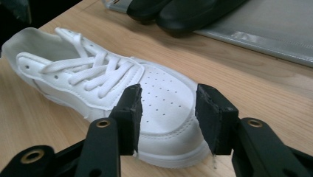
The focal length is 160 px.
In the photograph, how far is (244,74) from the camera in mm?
197

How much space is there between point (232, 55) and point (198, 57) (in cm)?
4.5

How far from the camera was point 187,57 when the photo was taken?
0.241 m

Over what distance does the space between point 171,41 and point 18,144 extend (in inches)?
10.97

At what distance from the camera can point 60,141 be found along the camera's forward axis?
21.1 cm

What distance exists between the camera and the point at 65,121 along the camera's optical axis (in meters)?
0.229

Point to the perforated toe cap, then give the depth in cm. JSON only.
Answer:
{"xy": [166, 99], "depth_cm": 11.9}

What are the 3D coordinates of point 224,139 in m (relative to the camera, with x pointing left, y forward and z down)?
(-0.032, 0.073, 0.023)

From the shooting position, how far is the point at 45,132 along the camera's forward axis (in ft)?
0.743

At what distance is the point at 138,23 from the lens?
13.19 inches

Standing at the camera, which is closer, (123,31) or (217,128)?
(217,128)

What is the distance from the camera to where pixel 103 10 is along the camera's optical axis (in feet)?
1.391

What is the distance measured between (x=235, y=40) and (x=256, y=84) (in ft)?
0.251

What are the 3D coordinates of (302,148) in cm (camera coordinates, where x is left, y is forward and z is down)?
(-12.7, 13.8, 5.2)

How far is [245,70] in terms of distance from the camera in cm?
20.0

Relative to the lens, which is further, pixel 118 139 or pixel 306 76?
pixel 306 76

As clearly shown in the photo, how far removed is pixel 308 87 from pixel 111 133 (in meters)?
0.208

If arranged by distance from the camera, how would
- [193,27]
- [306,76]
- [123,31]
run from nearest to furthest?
[306,76] < [193,27] < [123,31]
